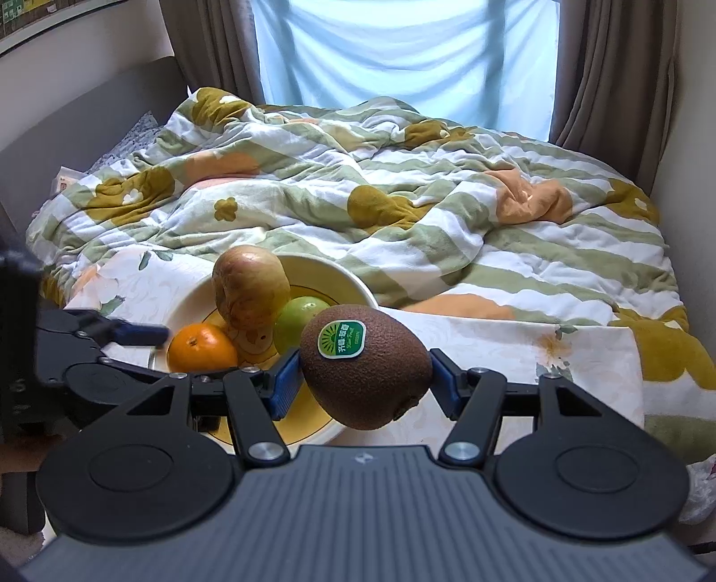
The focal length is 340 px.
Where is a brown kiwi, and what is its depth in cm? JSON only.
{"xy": [366, 366], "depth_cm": 11.3}
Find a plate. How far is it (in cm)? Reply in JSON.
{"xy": [340, 278], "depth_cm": 28.8}
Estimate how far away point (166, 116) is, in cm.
125.4
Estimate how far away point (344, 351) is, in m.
0.116
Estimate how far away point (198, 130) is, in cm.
95.1
